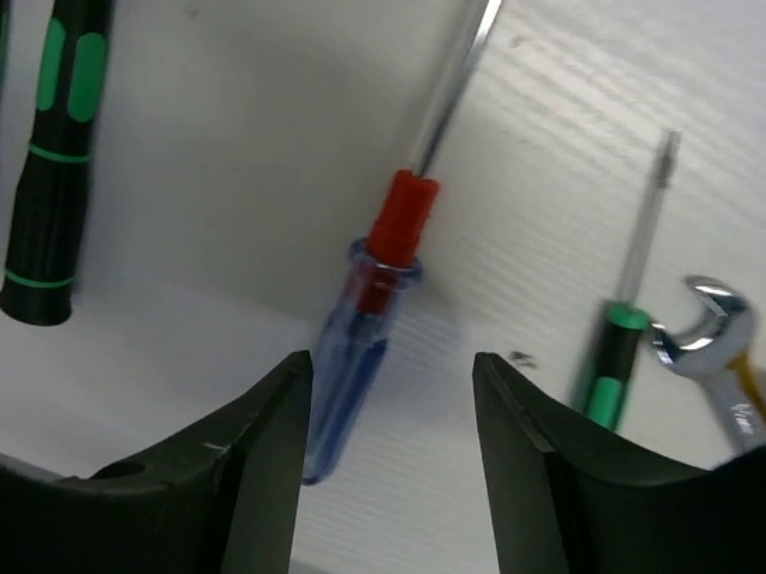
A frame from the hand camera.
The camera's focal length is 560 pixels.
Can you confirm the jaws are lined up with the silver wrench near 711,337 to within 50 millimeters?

no

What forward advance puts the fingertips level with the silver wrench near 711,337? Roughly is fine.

12 millimeters

